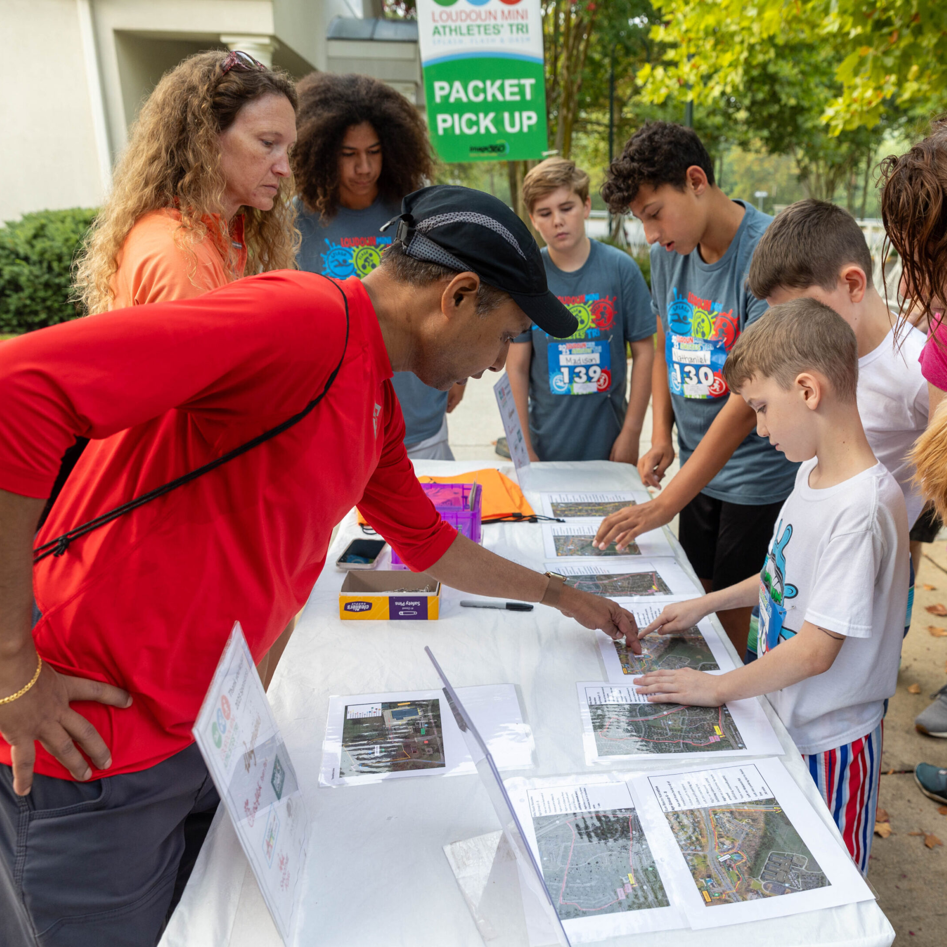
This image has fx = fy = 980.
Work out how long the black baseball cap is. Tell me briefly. I make the black baseball cap about 25.3 cm.
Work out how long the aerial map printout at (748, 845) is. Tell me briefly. I make the aerial map printout at (748, 845) about 29.9 cm.
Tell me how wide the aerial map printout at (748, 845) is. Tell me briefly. Around 19.8 cm across.
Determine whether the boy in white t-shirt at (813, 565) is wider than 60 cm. nope
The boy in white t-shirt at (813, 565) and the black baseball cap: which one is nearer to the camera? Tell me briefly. The black baseball cap, I think.
